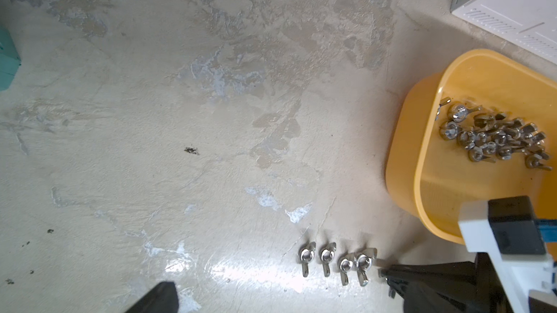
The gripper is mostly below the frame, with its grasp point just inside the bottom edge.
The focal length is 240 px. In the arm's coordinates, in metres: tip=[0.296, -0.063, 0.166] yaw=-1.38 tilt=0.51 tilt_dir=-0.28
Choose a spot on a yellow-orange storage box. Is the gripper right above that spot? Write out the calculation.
Yellow-orange storage box: pixel (418, 172)
Where the gripper would land: (257, 207)
Gap right in the picture ~ 0.129 m
Gap up in the picture ~ 0.036 m
Picture right, in the arm's axes = (cos(yaw), sin(yaw)) = (cos(-1.38), sin(-1.38)) = (0.190, -0.982)
Picture up, in the arm's axes = (-sin(yaw), cos(yaw)) = (0.982, 0.190)
Move = gap right * picture right + gap up * picture up = 0.129 * (0.190, -0.982) + 0.036 * (0.982, 0.190) = (0.060, -0.120) m
Target = tip + move = (0.296, -0.063) + (0.060, -0.120) = (0.356, -0.183) m
Distance to move = sqrt(0.060**2 + (-0.120)**2) = 0.134 m
Lined up (within 0.02 m)? 0.134 >= 0.02, so no
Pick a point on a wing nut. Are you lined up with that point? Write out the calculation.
Wing nut: pixel (364, 263)
Where the gripper would land: (257, 207)
Gap right in the picture ~ 0.118 m
Gap up in the picture ~ -0.064 m
Picture right, in the arm's axes = (cos(yaw), sin(yaw)) = (cos(-1.38), sin(-1.38)) = (0.190, -0.982)
Picture up, in the arm's axes = (-sin(yaw), cos(yaw)) = (0.982, 0.190)
Move = gap right * picture right + gap up * picture up = 0.118 * (0.190, -0.982) + (-0.064) * (0.982, 0.190) = (-0.040, -0.128) m
Target = tip + move = (0.296, -0.063) + (-0.040, -0.128) = (0.256, -0.191) m
Distance to move = sqrt((-0.040)**2 + (-0.128)**2) = 0.134 m
Lined up (within 0.02 m)? 0.134 >= 0.02, so no
